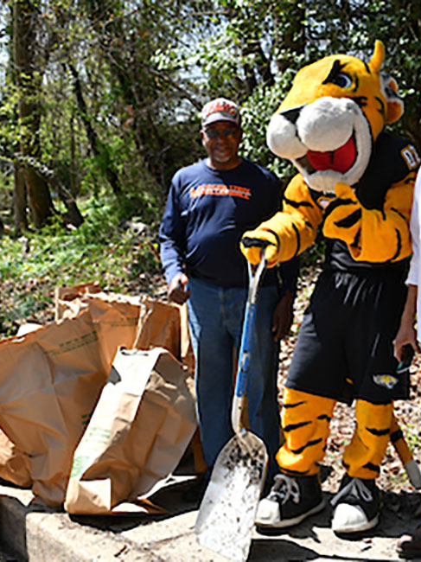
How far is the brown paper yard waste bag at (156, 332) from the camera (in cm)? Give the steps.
Edge pixels: (155, 299), (143, 349)
Real size ≈ 29.7 cm
Size in the image = √((155 − 143)² + (349 − 299)²) = 51 px
Focal length ≈ 750 px
Depth = focal length × real size / size in the image = 750 × 29.7 / 51 = 436.8 cm
